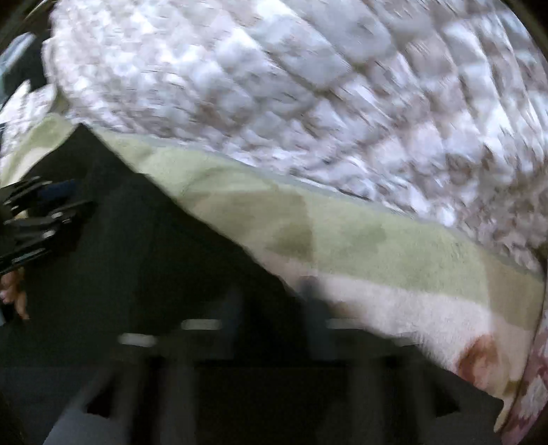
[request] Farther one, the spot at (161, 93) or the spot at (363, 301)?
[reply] The spot at (161, 93).
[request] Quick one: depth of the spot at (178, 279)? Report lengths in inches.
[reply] 4.4 in.
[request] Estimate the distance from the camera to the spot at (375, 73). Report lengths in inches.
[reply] 3.8 in.
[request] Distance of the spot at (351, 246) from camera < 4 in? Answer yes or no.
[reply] No.
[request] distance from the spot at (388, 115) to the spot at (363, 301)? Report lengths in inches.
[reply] 4.7 in.
